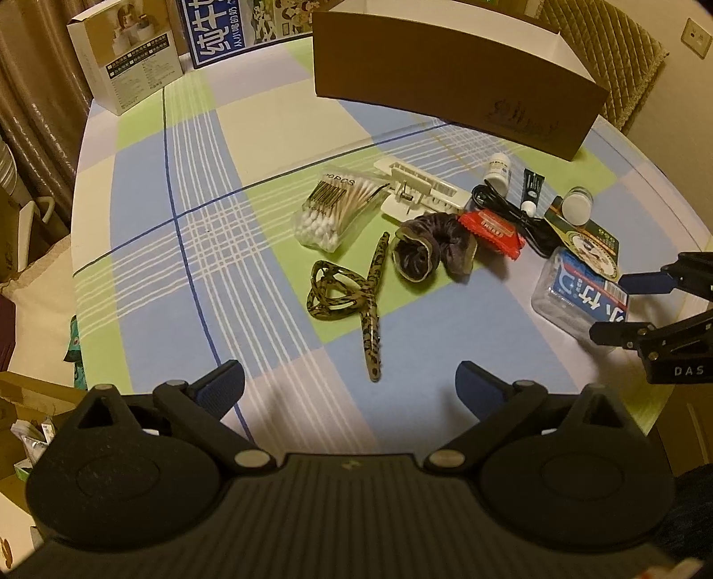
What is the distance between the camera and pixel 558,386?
20.5 centimeters.
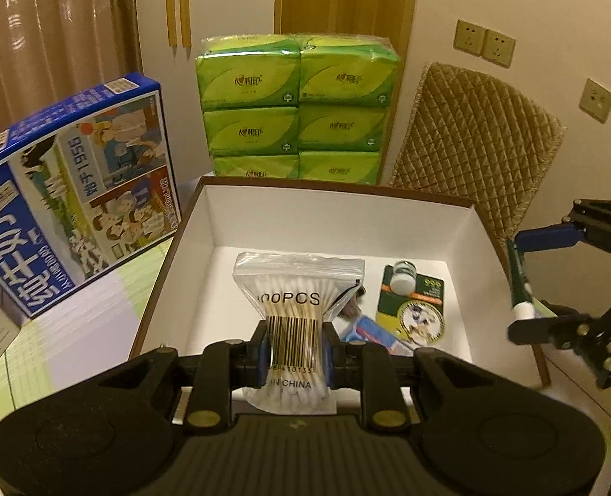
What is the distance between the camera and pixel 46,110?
25.3 centimeters.
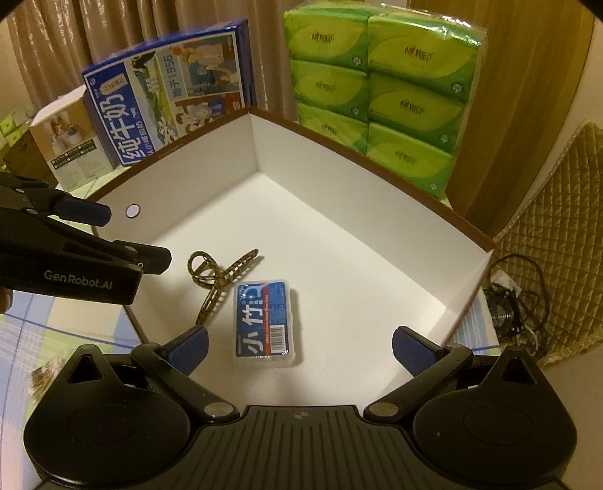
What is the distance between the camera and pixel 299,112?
42.9 centimeters.
